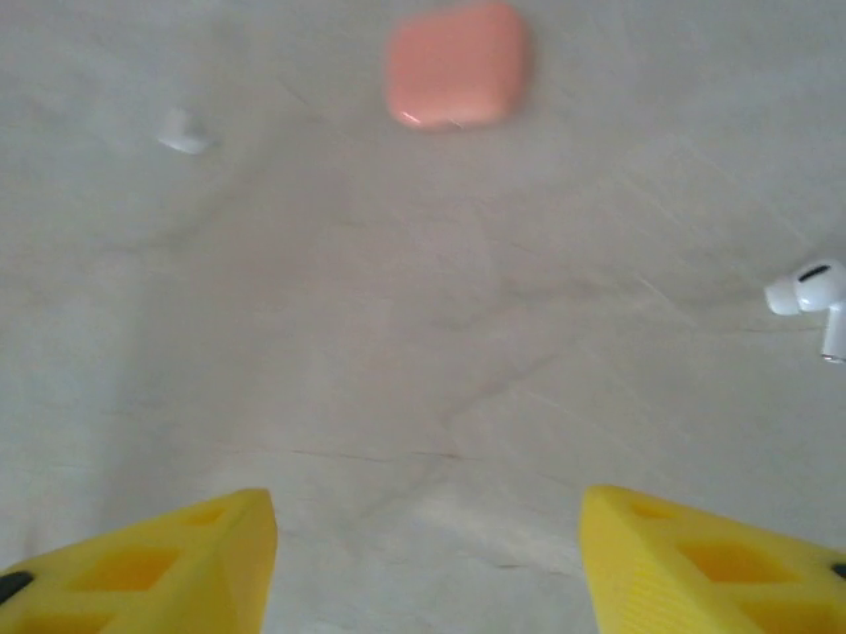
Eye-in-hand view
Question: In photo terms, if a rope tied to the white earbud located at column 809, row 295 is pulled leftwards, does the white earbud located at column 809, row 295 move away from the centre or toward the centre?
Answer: Toward the centre.

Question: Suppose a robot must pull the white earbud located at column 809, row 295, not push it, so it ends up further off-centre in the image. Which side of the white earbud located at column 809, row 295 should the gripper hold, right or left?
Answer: Right.

